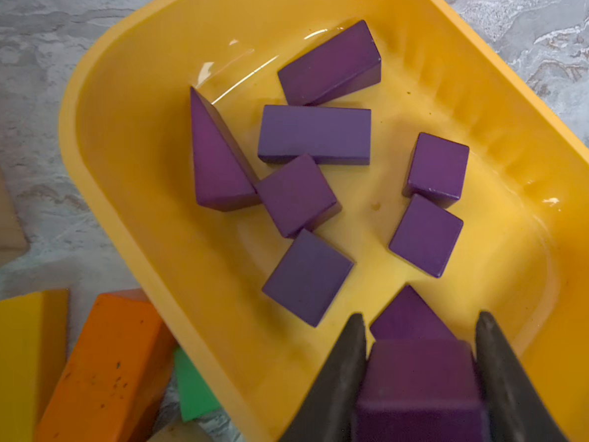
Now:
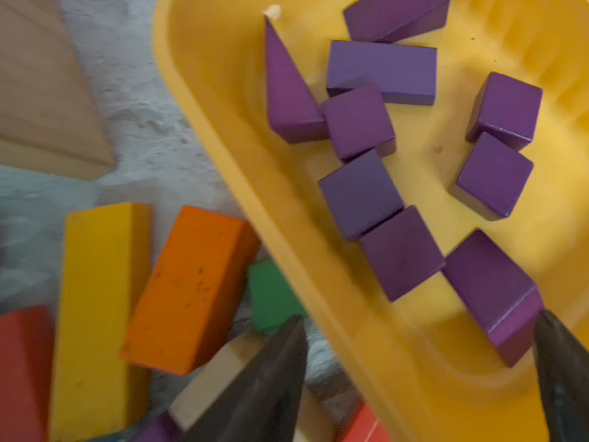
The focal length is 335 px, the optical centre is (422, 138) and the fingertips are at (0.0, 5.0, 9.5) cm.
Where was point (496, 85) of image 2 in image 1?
[425, 146]
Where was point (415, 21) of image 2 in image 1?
[348, 81]
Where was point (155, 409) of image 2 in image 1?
out of view
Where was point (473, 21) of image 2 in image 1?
[407, 77]
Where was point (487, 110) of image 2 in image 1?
[416, 171]
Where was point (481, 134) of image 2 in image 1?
[413, 195]
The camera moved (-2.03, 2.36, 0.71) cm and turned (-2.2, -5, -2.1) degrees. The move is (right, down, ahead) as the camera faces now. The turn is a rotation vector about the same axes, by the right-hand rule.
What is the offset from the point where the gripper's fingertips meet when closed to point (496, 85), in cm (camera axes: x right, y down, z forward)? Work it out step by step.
Match in image 1: (425, 146)
Lens distortion: small, but non-square pixels can throw off triangulation
Depth by eye ≈ 17.1 cm
Right of the camera ≈ 3.8 cm
Down from the camera ≈ -2.5 cm
From the fingertips = (right, down, depth) − fingertips = (3.8, -2.5, 17.1) − (0.0, 5.0, 9.5) = (3.8, -7.5, 7.6) cm
Between the fingers? no
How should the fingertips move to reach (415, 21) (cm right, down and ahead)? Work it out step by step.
Match in image 1: (348, 81)
Lens distortion: small, but non-square pixels can throw off triangulation
Depth by eye ≈ 19.5 cm
Right of the camera ≈ -0.4 cm
Down from the camera ≈ -6.4 cm
From the fingertips = (right, down, depth) − fingertips = (-0.4, -6.4, 19.5) − (0.0, 5.0, 9.5) = (-0.4, -11.4, 10.0) cm
Between the fingers? no
